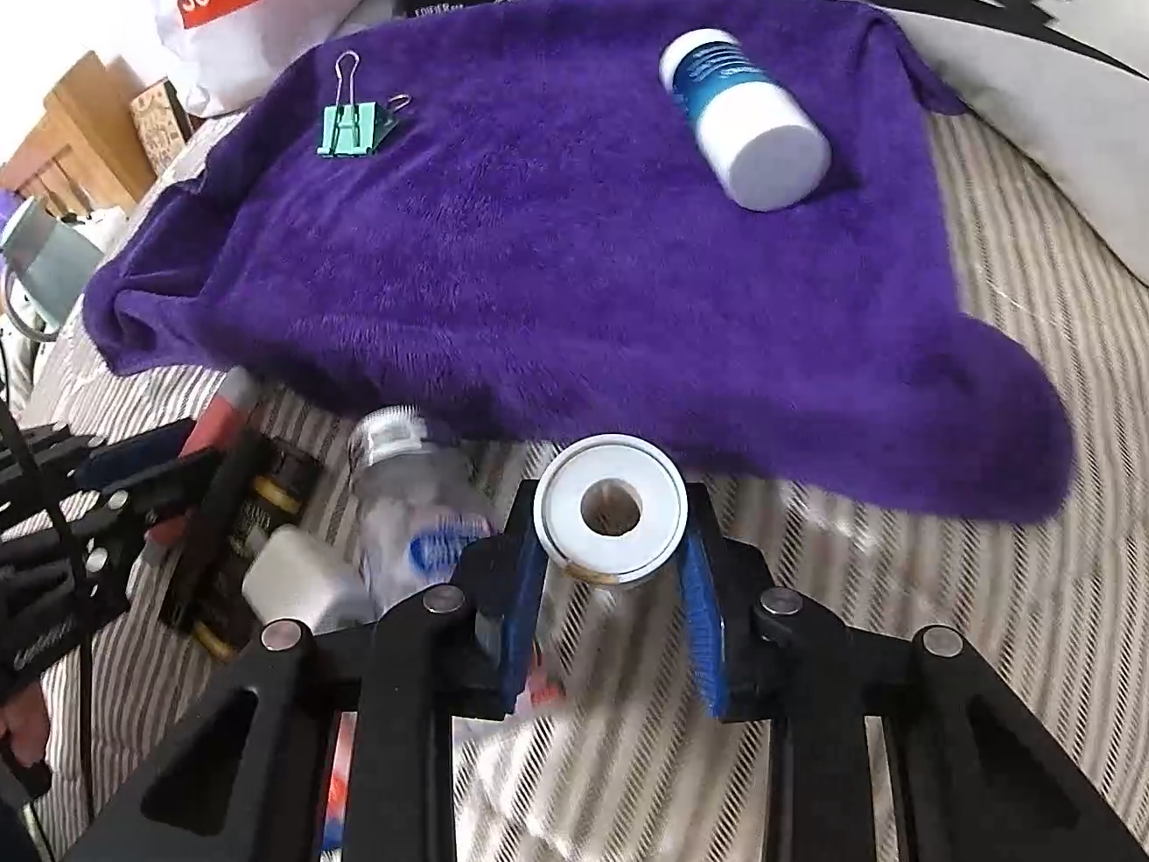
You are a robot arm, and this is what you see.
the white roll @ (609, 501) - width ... 1.1 in.
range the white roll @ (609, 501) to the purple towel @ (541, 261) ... 3.8 in.
